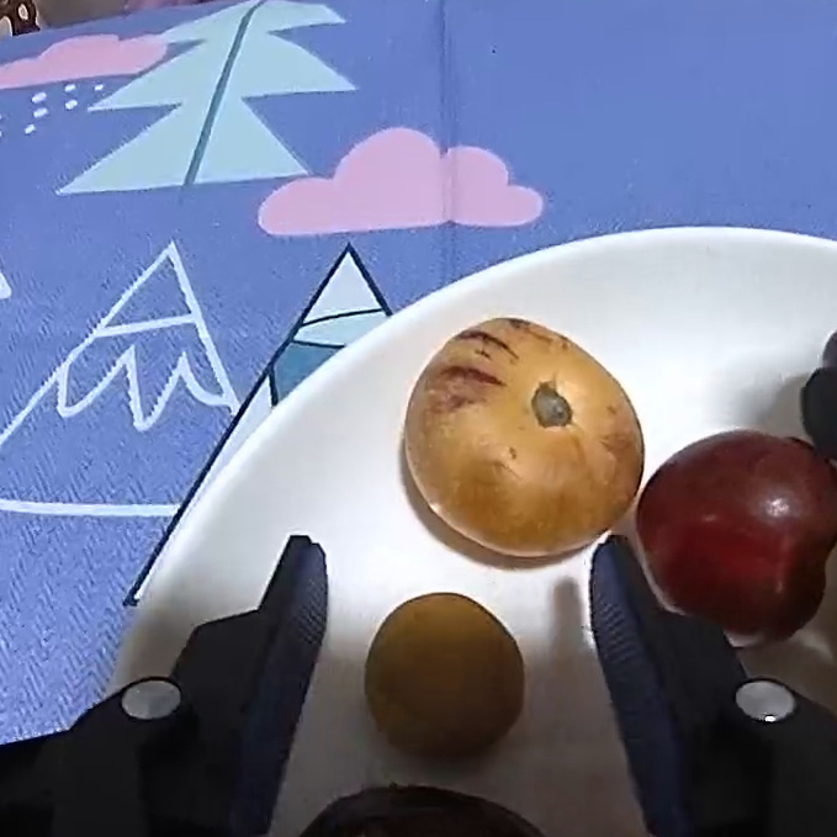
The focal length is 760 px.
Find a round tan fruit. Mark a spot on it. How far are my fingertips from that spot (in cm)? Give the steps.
Where the fingertips would meet: pixel (453, 569), depth ≈ 13.1 cm
Round tan fruit: pixel (525, 445), depth ≈ 13.2 cm
Forward = object depth - fingertip depth = 13.2 - 13.1 = 0.1 cm
Right of the fingertips ≈ 1.3 cm
Down from the fingertips ≈ -2.2 cm
Distance = √(forward² + right² + down²) = √(0.1² + 1.3² + (-2.2)²) = 2.6 cm
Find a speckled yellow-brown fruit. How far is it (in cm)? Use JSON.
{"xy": [443, 668], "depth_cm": 11.6}
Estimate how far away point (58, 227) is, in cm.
22.3
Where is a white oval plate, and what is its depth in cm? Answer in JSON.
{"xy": [710, 323], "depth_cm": 17.3}
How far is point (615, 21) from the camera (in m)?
0.304
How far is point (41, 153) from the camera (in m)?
0.249
